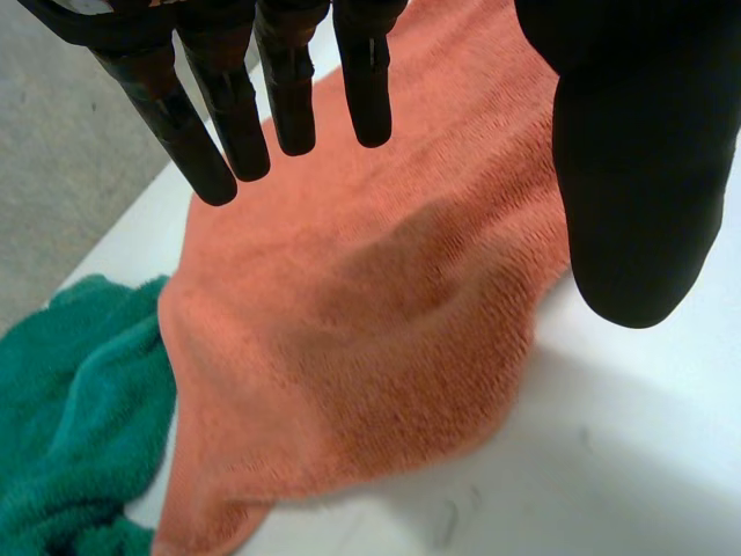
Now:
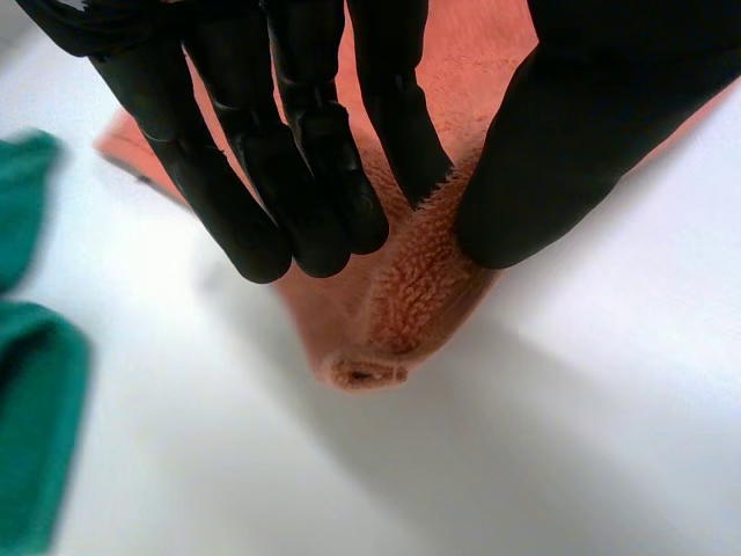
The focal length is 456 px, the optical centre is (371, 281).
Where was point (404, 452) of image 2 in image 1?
out of view
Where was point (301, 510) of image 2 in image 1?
out of view
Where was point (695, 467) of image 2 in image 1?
out of view
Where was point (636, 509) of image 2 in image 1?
out of view
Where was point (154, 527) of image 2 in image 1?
out of view
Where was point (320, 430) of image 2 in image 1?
out of view
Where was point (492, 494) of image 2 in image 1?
out of view
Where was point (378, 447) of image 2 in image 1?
out of view
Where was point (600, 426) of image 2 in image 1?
out of view
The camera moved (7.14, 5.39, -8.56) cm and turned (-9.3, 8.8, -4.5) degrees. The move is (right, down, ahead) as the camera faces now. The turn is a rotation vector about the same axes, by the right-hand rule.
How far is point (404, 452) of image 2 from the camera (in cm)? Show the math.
Same point in image 1: out of view, so can't triangulate
Depth by eye ≈ 19.0 cm
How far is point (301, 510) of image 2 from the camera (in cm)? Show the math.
Same point in image 1: out of view, so can't triangulate
Depth by eye ≈ 19.4 cm
